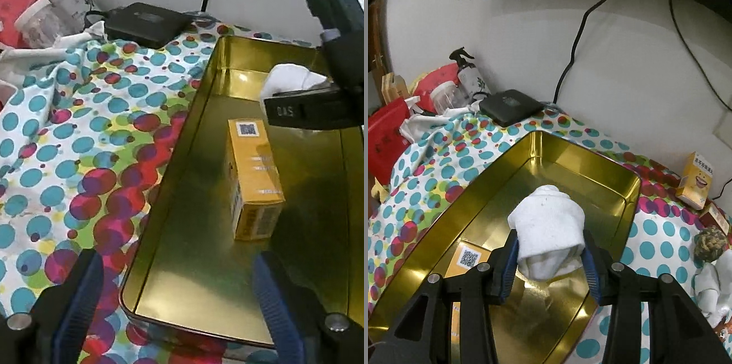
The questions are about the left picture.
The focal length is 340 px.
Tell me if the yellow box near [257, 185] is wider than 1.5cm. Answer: yes
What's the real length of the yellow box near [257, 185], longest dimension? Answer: 9.7cm
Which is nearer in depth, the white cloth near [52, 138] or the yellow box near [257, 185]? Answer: the yellow box
